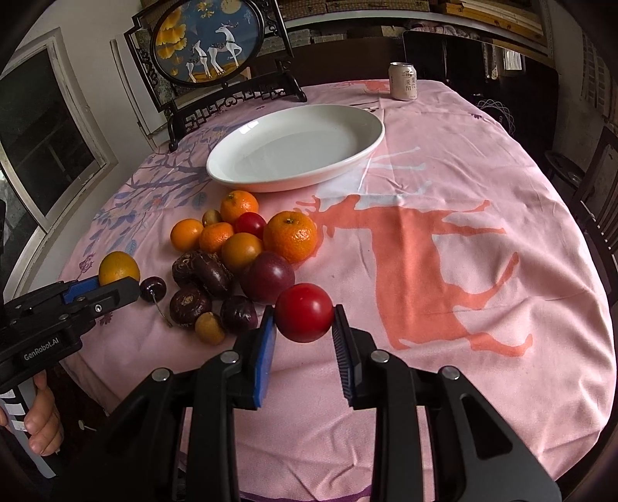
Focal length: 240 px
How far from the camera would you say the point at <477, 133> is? approx. 27.9 centimeters
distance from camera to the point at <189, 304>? approx. 17.7 centimeters
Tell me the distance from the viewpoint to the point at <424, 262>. approx. 17.3 centimeters
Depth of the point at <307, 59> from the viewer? approx. 93.6 centimeters
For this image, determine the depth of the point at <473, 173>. approx. 22.3 centimeters
